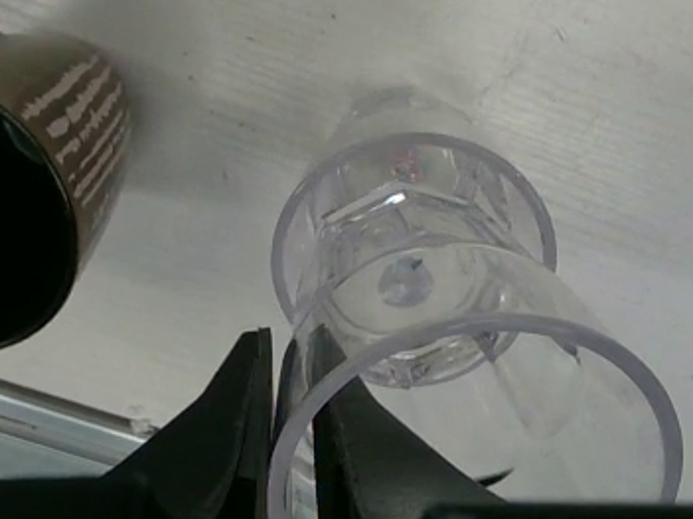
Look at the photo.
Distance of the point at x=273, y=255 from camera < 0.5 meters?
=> Yes.
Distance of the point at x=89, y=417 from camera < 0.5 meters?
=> Yes.
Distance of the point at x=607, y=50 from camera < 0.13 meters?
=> No.
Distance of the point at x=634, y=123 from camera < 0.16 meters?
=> No.
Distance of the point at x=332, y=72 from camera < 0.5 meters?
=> Yes.
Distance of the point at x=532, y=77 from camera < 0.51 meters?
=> Yes.
